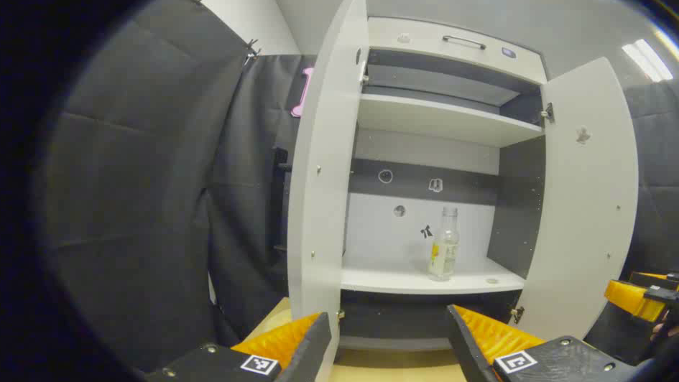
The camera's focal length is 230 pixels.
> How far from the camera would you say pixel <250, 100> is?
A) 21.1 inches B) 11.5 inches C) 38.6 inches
C
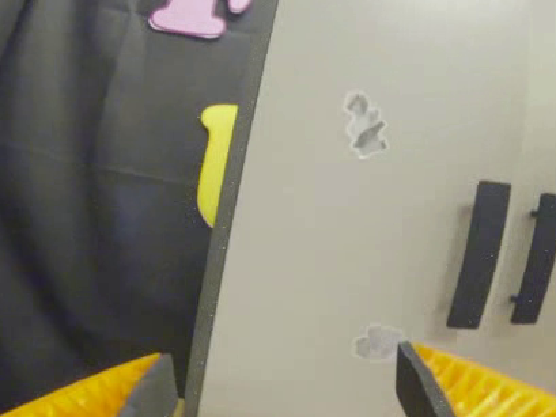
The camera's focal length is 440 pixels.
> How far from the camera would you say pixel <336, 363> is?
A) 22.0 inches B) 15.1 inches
B
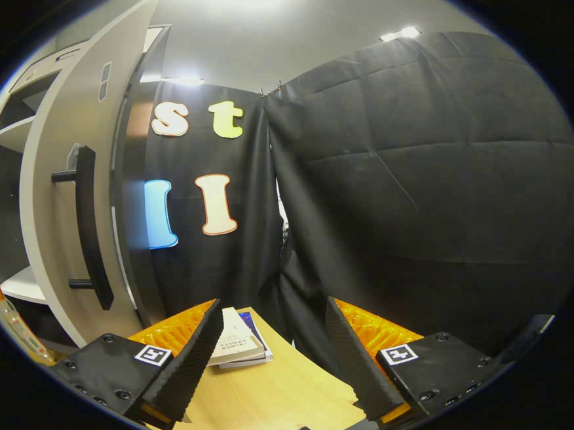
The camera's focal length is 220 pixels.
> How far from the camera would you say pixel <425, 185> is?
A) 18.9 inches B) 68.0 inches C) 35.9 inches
A
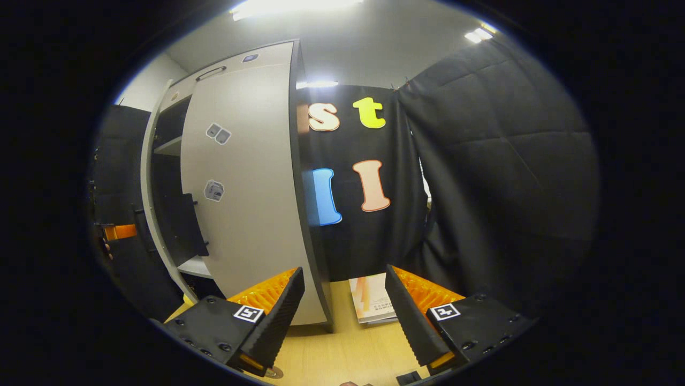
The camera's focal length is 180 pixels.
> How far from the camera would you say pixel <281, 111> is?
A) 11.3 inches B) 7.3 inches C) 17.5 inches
A
